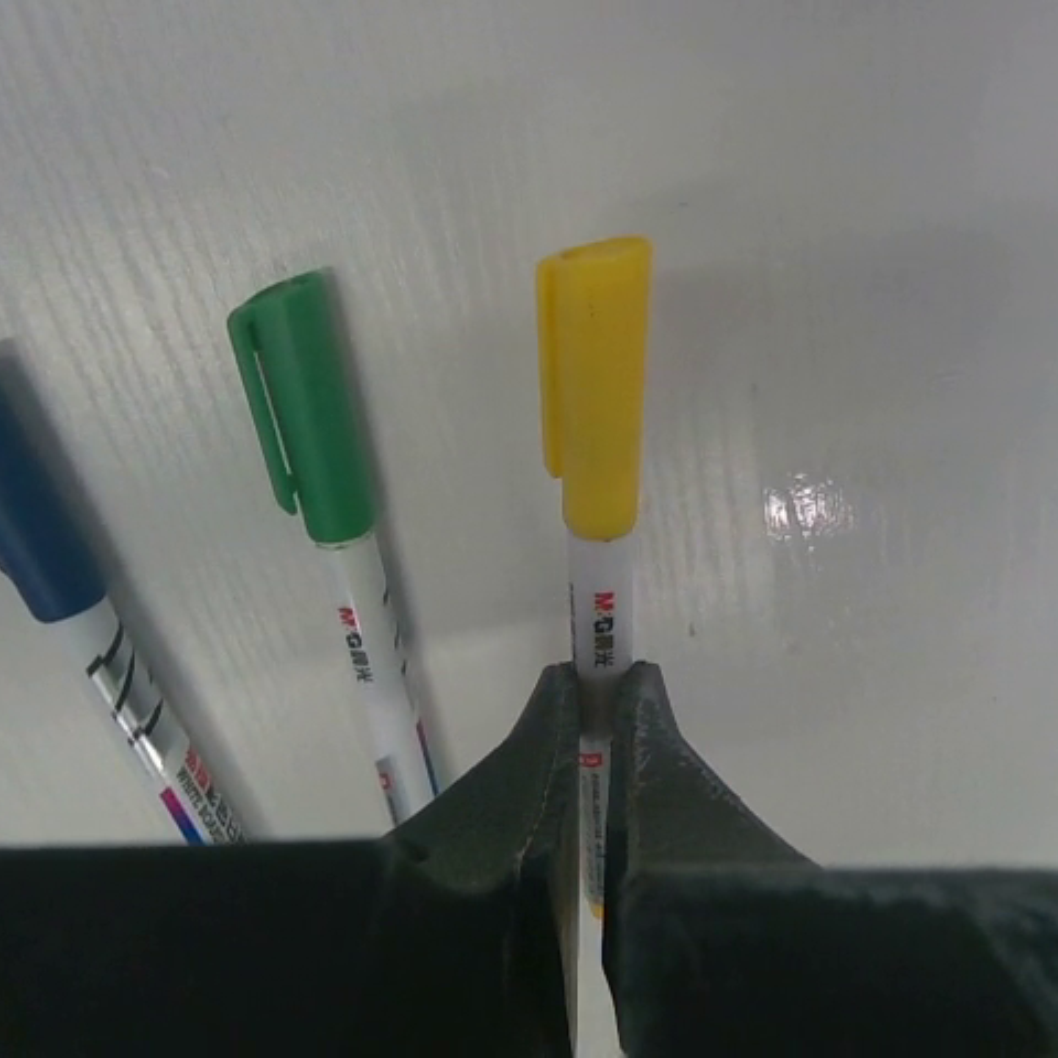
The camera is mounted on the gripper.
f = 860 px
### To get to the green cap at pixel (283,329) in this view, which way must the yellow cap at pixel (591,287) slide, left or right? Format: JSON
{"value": "left"}

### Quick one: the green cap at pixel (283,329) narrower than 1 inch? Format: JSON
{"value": true}

